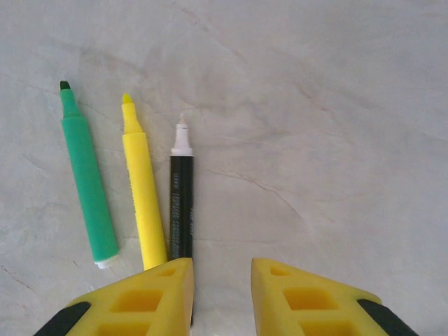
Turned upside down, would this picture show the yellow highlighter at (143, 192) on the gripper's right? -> yes
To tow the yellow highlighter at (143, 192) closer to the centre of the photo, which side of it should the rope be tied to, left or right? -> right
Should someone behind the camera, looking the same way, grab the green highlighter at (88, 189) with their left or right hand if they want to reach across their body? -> right
